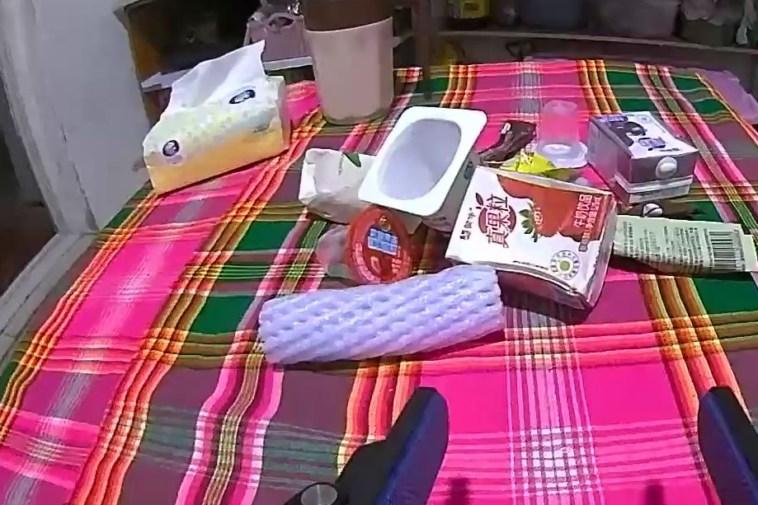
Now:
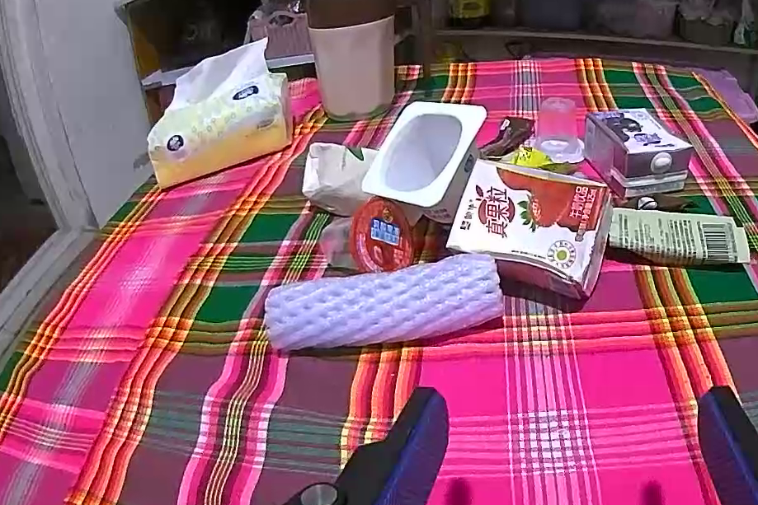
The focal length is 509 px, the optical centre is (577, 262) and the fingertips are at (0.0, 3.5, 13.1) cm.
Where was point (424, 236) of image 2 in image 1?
[422, 245]
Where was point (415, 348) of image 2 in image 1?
[414, 362]
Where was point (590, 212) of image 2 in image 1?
[594, 221]
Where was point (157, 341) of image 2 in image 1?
[152, 353]
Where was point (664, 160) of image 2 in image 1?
[669, 165]
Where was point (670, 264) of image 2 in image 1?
[676, 273]
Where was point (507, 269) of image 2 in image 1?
[509, 280]
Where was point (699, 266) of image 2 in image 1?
[706, 275]
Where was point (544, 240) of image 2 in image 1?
[547, 250]
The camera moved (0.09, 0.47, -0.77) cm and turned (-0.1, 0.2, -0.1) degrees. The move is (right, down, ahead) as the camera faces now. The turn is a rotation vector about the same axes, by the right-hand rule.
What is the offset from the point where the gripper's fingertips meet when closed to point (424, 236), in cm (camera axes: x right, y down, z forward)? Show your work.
In image 1: (422, 245)
Lens distortion: small
Without the rotation = (422, 245) rotated by (0.1, -0.2, 0.1) degrees = (420, 244)
Parallax in y = 244 − 236 = 8 px, too small to triangulate
Depth by eye ≈ 29.8 cm
Right of the camera ≈ -9.2 cm
Down from the camera ≈ -1.6 cm
From the fingertips = (right, down, depth) − fingertips = (-9.2, -1.6, 29.8) − (0.0, 3.5, 13.1) = (-9.2, -5.1, 16.7) cm
Between the fingers? no
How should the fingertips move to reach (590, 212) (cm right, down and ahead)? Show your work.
In image 1: (594, 221)
Lens distortion: small
Without the rotation = (594, 221) rotated by (0.1, -0.2, 0.1) degrees = (592, 220)
Parallax in y = 220 − 212 = 8 px, too small to triangulate
Depth by eye ≈ 24.1 cm
Right of the camera = (x − centre x) × depth ÷ focal length = (590 − 577) × 24.1 ÷ 509 = 0.6 cm
Down from the camera = (y − centre y) × depth ÷ focal length = (212 − 262) × 24.1 ÷ 509 = -2.4 cm
From the fingertips = (right, down, depth) − fingertips = (0.6, -2.4, 24.1) − (0.0, 3.5, 13.1) = (0.6, -5.9, 11.0) cm
Between the fingers? no
